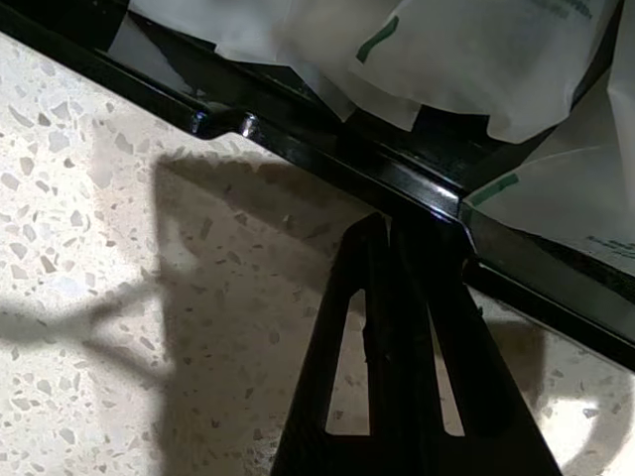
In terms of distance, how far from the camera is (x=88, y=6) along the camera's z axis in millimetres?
136

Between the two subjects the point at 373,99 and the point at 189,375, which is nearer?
the point at 373,99

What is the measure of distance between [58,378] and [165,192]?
6.5cm

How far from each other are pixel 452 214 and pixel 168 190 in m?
0.074

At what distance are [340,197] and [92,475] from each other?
114mm

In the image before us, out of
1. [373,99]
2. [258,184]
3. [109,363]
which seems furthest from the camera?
[109,363]

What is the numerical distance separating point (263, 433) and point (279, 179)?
73mm

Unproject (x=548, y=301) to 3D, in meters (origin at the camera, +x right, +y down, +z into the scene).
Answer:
(0.043, 0.012, 0.119)

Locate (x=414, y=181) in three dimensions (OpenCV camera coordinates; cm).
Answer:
(1.9, -1.1, 12.7)

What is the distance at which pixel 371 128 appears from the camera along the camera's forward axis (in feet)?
0.433

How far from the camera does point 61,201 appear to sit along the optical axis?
16.9cm

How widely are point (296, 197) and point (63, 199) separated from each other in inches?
2.43

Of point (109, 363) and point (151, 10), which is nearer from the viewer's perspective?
point (151, 10)

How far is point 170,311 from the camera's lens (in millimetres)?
172

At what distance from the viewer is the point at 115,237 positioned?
0.170 metres

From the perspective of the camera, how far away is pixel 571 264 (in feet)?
0.424

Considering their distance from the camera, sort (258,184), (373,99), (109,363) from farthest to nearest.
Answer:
1. (109,363)
2. (258,184)
3. (373,99)

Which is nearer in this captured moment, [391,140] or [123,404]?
[391,140]

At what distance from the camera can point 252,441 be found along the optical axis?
180 mm

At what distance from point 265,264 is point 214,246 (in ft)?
0.045

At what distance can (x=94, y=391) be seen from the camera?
0.182 m

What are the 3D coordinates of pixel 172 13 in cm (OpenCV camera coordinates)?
(-2.9, -4.4, 13.0)

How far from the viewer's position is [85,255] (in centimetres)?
17.2
